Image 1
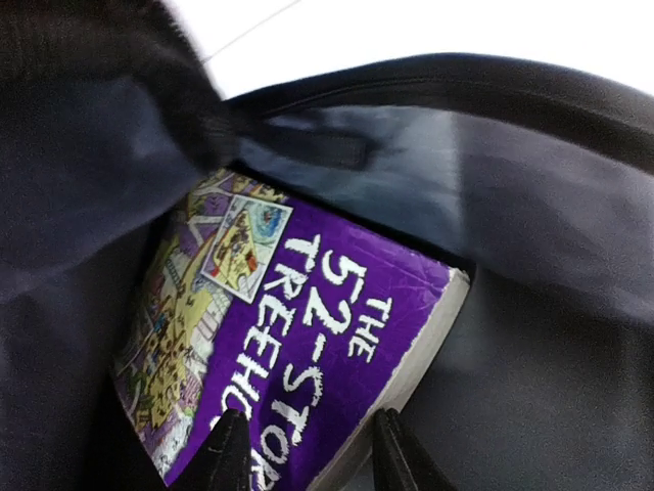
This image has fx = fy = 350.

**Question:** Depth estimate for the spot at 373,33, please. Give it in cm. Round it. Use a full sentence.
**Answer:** From the viewpoint of this photo, the spot at 373,33 is 20 cm away.

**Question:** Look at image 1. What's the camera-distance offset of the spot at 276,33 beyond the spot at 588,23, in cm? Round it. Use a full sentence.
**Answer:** The spot at 276,33 sits deeper in the scene than the spot at 588,23, by 17 cm.

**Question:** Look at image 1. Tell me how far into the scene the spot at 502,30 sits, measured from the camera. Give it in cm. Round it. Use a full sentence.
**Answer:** Measured from the camera, the spot at 502,30 is 14 cm away.

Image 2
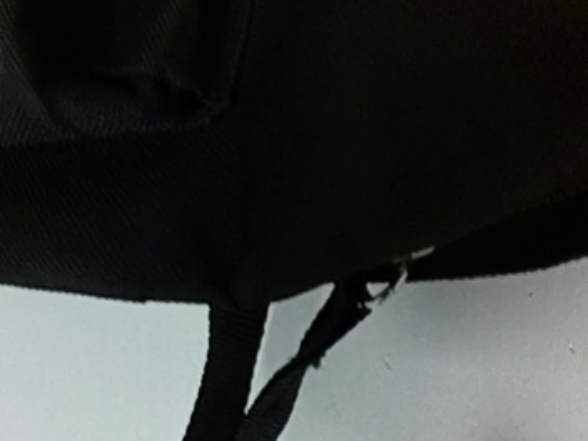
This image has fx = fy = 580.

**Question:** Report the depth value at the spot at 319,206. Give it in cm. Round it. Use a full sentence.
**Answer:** The camera's distance to the spot at 319,206 comes out to 10 cm.

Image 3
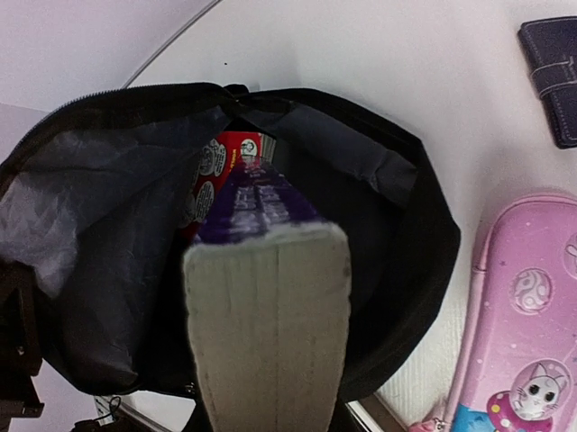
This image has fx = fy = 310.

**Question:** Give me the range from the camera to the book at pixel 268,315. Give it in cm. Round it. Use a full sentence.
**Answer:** The distance from the camera to the book at pixel 268,315 is 5 cm.

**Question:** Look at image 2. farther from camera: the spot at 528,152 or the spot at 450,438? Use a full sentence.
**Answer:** Between the spot at 528,152 and the spot at 450,438, the object deeper in the scene is the spot at 450,438.

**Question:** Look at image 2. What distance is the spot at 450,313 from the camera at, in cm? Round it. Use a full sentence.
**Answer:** The depth of the spot at 450,313 is 11 cm.

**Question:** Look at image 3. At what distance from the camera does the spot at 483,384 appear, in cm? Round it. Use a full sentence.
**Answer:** The spot at 483,384 sits 16 cm from the camera.

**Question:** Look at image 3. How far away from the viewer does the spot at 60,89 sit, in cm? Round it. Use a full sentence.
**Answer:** The camera's distance to the spot at 60,89 comes out to 60 cm.

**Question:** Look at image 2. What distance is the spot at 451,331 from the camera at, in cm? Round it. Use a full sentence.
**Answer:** The camera's distance to the spot at 451,331 comes out to 11 cm.

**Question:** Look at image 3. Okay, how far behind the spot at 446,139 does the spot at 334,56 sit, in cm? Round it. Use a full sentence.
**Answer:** The depth gap between the spot at 446,139 and the farther spot at 334,56 is 6 cm.

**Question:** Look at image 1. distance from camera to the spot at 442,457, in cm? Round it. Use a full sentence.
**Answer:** Seen from the camera, the spot at 442,457 lies at a depth of 10 cm.

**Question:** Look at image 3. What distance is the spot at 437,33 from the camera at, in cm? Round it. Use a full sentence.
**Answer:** Looking through the camera, the spot at 437,33 is about 22 cm away.

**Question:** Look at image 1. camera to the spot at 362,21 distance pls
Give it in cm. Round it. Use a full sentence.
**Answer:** The z-distance from the camera to the spot at 362,21 is 21 cm.

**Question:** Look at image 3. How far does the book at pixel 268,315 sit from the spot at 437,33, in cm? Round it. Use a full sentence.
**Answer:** The straight-line distance between the spot at 437,33 and the book at pixel 268,315 is 29 cm.

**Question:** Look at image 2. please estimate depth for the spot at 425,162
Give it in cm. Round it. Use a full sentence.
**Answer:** Looking through the camera, the spot at 425,162 is about 10 cm away.

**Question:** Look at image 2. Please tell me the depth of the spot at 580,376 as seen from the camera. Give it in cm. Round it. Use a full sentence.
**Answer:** From where the picture was taken, the spot at 580,376 is about 10 cm away.

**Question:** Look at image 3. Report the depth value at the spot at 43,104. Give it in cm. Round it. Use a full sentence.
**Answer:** The spot at 43,104 lies at roughly 63 cm from the camera.

